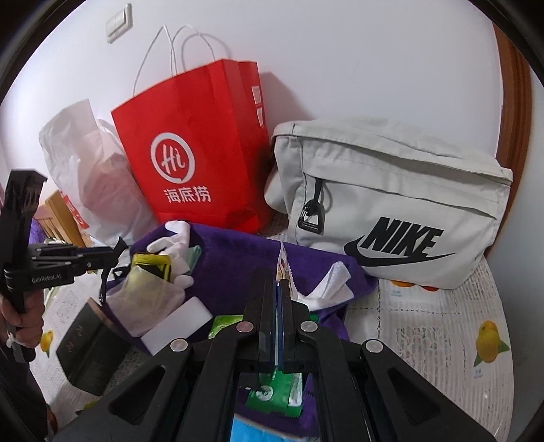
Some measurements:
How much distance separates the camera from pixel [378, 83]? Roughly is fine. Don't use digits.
two hundred thirty-nine millimetres

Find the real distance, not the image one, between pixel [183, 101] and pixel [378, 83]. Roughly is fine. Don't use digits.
two hundred eighty-eight millimetres

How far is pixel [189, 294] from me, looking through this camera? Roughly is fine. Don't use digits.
two hundred sixty-seven millimetres

